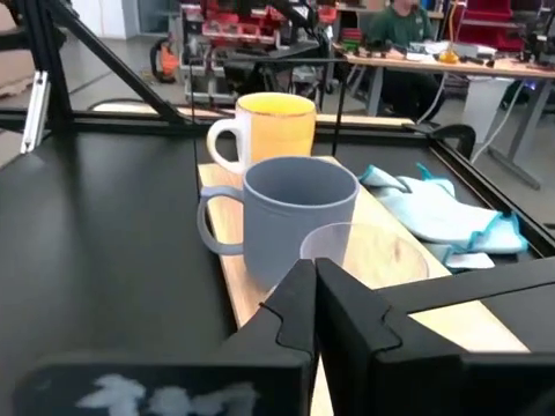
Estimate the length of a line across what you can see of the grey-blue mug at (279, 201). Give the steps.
Real span ≈ 11.5 cm
Edge pixels: (220, 254), (326, 161)
Span in the image = √((326 − 220)² + (254 − 161)²) = 141 px
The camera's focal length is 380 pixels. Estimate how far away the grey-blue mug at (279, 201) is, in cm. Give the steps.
Distance from the camera = focal length × real span / span in the image = 380 × 11.5 / 141 = 31.0 cm
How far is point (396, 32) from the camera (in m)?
2.419
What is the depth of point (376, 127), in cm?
79.0
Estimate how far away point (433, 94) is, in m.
2.741
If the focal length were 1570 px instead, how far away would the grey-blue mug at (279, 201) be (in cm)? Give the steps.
Distance from the camera = focal length × real span / span in the image = 1570 × 11.5 / 141 = 128.0 cm
